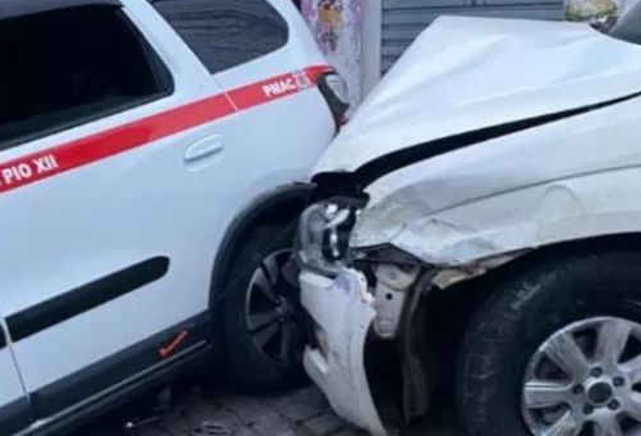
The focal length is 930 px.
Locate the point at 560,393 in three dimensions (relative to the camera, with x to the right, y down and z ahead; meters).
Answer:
(0.81, 0.59, 3.17)

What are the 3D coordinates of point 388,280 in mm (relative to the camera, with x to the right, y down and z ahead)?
(229, 209, 3147)

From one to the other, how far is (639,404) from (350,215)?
120cm

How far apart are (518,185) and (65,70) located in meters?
1.79

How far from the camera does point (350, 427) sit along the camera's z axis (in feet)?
12.7

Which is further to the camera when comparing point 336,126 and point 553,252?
point 336,126

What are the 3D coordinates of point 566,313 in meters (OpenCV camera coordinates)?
(0.82, 0.32, 3.12)

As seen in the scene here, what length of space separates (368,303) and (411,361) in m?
0.27

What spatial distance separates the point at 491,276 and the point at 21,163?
1675 millimetres

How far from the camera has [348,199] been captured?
3.51 metres

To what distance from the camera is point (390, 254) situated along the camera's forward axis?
3.12 m

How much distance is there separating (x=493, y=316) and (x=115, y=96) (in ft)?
5.56

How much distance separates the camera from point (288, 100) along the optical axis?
416 centimetres

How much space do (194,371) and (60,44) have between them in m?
1.52

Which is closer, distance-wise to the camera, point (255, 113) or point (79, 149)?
point (79, 149)

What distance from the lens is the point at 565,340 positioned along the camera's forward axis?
3.14 meters

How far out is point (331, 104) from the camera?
14.2 ft

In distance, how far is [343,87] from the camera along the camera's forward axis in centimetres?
448

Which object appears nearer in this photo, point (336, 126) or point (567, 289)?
point (567, 289)

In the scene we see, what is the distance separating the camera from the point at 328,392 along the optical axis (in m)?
3.53

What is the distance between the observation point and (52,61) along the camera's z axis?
11.6ft
